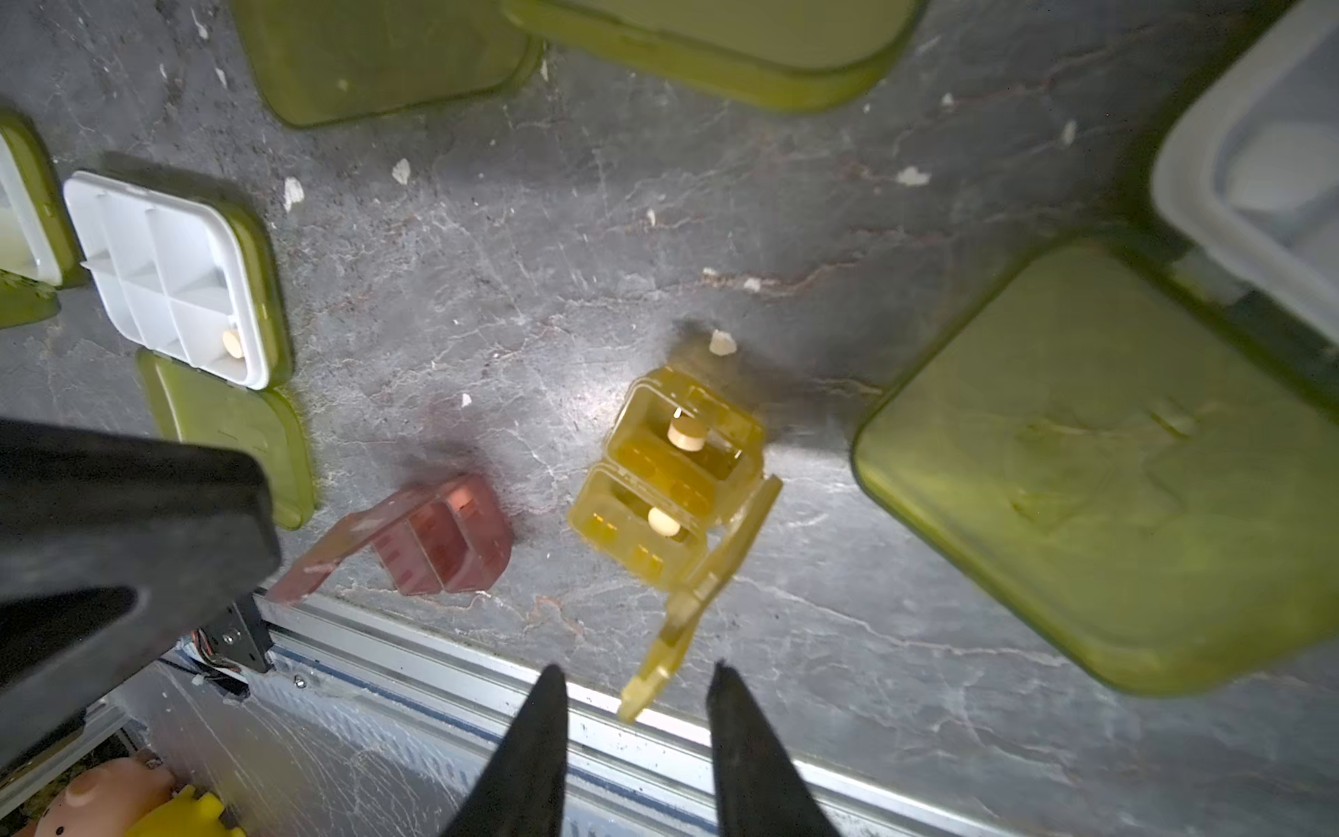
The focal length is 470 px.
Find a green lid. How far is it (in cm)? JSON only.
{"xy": [211, 413], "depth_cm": 22.9}
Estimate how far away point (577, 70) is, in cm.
12.1
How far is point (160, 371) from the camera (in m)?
0.231
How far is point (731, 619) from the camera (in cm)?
17.3
